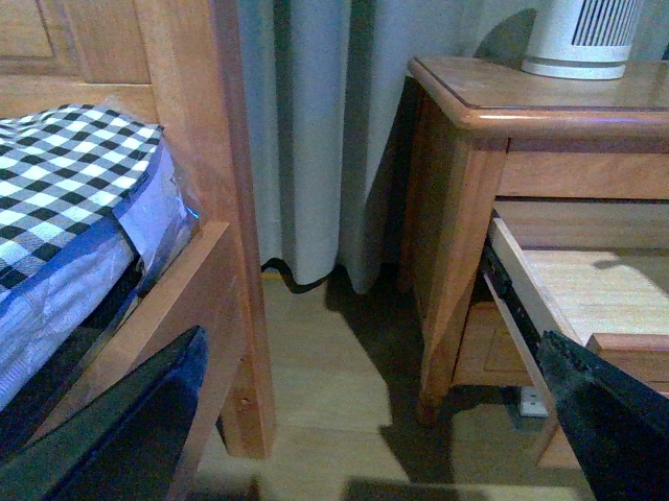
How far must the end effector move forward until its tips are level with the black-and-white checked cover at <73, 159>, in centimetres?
The gripper's remaining advance to be level with the black-and-white checked cover at <73, 159> is 20 centimeters.
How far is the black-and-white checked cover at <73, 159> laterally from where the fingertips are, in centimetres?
For the fingers to line up with the black-and-white checked cover at <73, 159>, the hand should shift 18 centimeters to the left.
